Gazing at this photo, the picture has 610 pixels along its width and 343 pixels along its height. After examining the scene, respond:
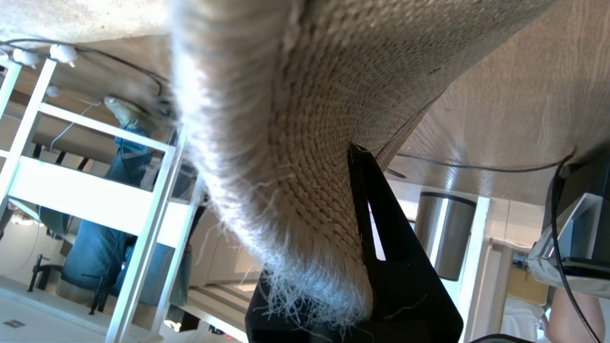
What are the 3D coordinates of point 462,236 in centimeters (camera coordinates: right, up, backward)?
(59.3, -24.6, -128.5)

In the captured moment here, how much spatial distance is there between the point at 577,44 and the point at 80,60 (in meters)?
1.03

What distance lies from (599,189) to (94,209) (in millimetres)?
1130

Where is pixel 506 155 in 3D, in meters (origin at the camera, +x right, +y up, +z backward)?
(0.449, 0.034, -0.758)

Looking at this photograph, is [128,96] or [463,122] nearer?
[463,122]

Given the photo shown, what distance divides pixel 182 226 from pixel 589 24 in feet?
3.28

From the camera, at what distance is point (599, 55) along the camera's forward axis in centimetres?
37.1

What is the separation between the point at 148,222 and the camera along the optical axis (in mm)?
894

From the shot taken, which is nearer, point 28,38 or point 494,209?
point 28,38

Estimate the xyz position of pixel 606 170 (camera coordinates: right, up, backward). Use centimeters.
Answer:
(45.7, 0.2, -51.6)

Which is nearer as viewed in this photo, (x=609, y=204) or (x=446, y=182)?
(x=609, y=204)

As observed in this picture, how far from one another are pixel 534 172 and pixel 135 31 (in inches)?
35.50

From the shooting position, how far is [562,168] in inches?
27.72

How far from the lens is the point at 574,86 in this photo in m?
0.44

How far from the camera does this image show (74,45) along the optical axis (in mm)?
794

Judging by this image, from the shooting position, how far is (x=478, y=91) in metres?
0.52

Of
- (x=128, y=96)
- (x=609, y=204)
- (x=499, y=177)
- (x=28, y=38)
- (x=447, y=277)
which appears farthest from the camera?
(x=447, y=277)

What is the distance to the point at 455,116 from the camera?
0.63m

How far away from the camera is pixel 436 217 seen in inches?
52.74

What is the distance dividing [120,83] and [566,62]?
3.362 ft

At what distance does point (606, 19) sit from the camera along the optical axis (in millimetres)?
323

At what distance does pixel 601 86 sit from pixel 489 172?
1.671ft

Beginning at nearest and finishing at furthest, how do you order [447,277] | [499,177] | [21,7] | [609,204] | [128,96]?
[609,204] → [21,7] → [499,177] → [128,96] → [447,277]
